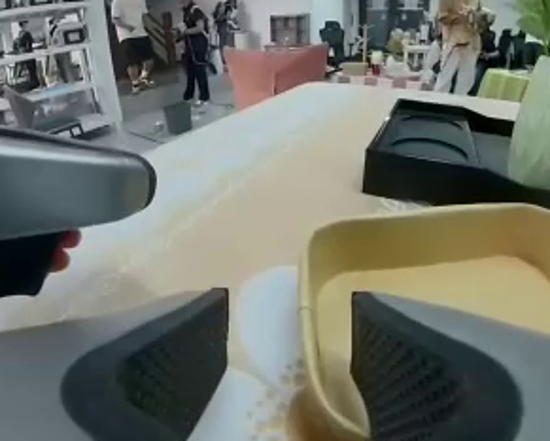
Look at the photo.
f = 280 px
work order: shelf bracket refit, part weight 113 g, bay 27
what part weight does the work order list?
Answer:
the work order lists a part weight of 113 g.
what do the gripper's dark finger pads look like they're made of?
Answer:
black rubber or plastic
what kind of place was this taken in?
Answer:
it looks like a big indoor room with people, shelves and other tables around.
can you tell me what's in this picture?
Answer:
a gripper's two dark textured fingers are over a pale table with a yellow tray and a black box on it, and there are people and furniture in the room behind.
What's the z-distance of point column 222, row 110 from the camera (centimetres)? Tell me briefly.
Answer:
Maybe 342.3 centimetres.
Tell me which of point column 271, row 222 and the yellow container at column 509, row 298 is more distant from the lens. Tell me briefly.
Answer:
I'd go with point column 271, row 222.
